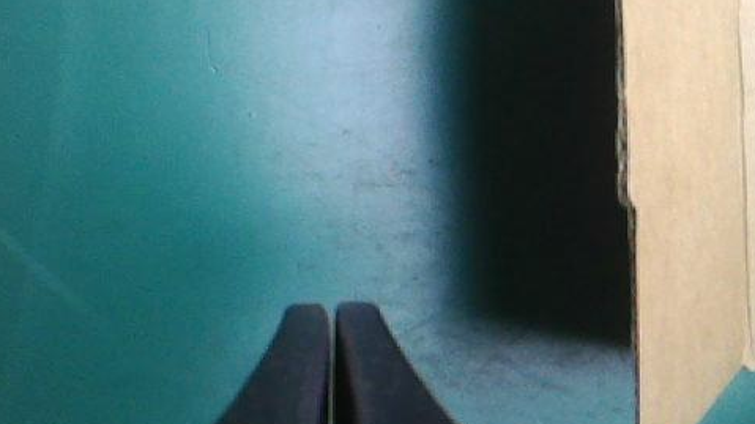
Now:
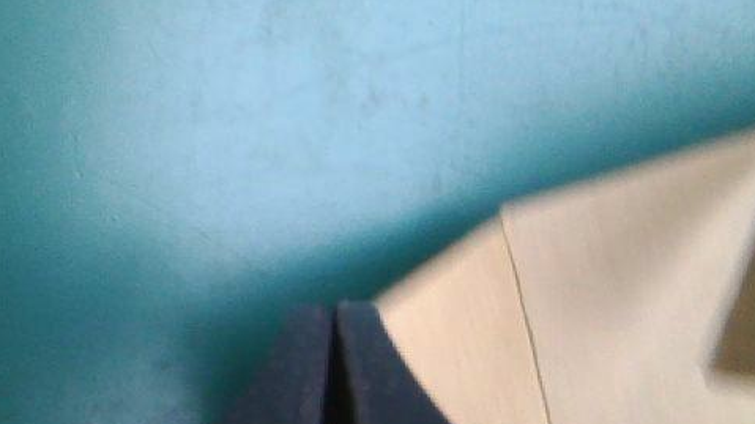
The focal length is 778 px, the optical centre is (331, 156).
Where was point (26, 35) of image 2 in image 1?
out of view
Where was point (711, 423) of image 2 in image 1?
out of view
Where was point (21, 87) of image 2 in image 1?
out of view
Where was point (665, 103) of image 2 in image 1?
out of view
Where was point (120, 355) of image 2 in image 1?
[265, 256]
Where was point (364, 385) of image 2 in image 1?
on the gripper
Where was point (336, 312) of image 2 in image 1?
on the gripper
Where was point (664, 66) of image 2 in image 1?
out of view
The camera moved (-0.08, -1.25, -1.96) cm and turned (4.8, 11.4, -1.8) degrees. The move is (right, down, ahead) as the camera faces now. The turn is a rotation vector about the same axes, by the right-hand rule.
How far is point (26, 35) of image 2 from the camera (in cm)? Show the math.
In image 1: out of view, so can't triangulate
Depth ~ 21.2 cm
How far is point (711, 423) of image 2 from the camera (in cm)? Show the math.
In image 1: out of view, so can't triangulate
Depth ~ 27.9 cm
